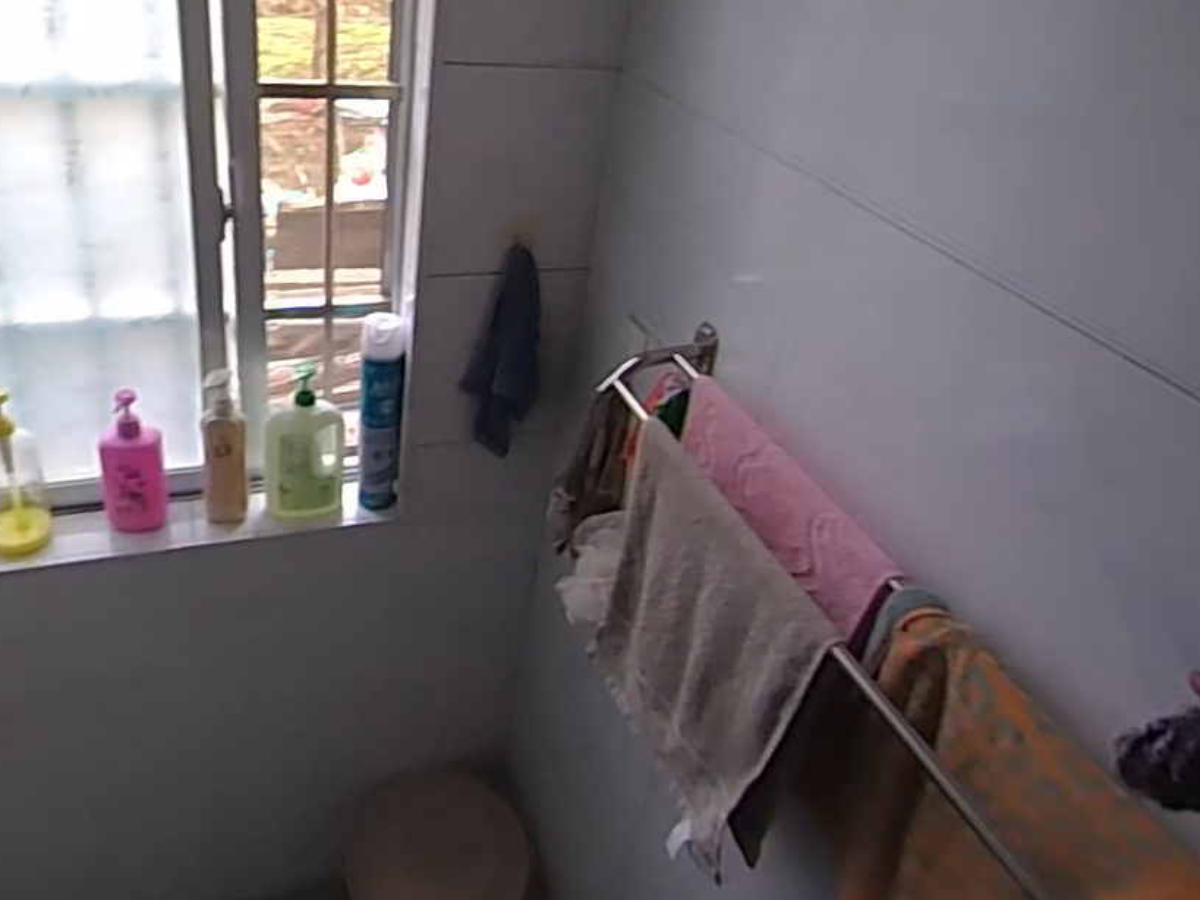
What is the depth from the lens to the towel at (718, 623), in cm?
96.0
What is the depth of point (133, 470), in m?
1.386
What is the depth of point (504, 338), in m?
1.391
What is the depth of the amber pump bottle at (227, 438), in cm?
144.7
